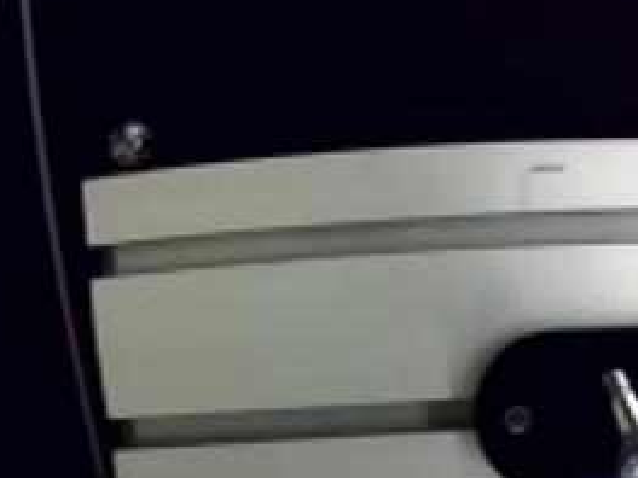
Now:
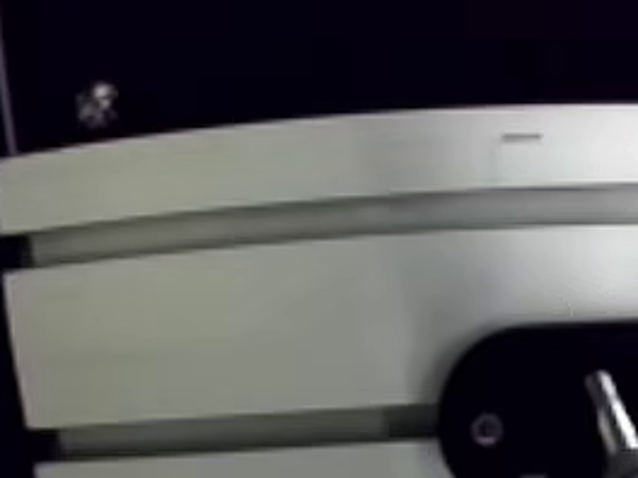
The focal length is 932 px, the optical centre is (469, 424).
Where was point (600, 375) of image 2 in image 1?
[616, 373]
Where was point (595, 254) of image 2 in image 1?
[611, 269]
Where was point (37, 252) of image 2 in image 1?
[119, 262]
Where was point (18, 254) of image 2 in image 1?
[101, 264]
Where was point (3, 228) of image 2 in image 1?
[92, 240]
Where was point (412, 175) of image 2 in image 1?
[453, 199]
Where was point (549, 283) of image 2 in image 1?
[571, 294]
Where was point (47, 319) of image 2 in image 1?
[129, 322]
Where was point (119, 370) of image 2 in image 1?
[193, 367]
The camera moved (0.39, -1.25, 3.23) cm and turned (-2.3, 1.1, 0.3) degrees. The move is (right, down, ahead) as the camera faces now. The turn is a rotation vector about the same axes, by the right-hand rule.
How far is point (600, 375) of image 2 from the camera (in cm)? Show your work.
In image 1: (616, 373)
Lens distortion: small
With the camera's turn undone = (616, 373) rotated by (2.3, -1.1, -0.3) degrees = (598, 335)
Disparity in y = 335 - 375 = -40 px
Pixels from centre = 335 - 424 = -89 px
Depth = (focal length × move down - pixels from centre × move ahead) / disparity = (932 × (-1.25) - (-89) × 3.23) / (-40) = (-1165 - (-287.47)) / (-40) = -877.53 / (-40) = 21.9 cm
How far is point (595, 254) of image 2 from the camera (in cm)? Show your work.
In image 1: (611, 269)
Lens distortion: small
With the camera's turn undone = (611, 269) rotated by (2.3, -1.1, -0.3) degrees = (593, 230)
Disparity in y = 230 - 254 = -24 px
Pixels from centre = 230 - 424 = -194 px
Depth = (focal length × move down - pixels from centre × move ahead) / disparity = (932 × (-1.25) - (-194) × 3.23) / (-24) = (-1165 - (-626.62)) / (-24) = -538.38 / (-24) = 22.4 cm
